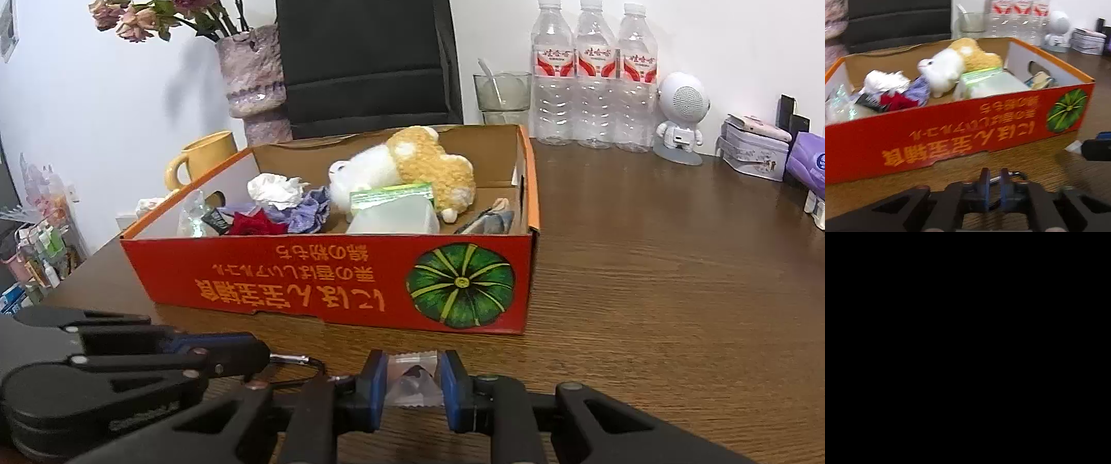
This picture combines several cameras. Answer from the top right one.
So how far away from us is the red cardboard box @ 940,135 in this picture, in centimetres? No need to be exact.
Approx. 18 cm
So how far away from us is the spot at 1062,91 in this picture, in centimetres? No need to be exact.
Approx. 20 cm
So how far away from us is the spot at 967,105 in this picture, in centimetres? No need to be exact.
Approx. 17 cm
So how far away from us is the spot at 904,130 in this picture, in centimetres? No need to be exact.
Approx. 17 cm
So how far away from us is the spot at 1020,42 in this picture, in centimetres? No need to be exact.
Approx. 37 cm
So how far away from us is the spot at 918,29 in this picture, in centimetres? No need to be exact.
Approx. 46 cm
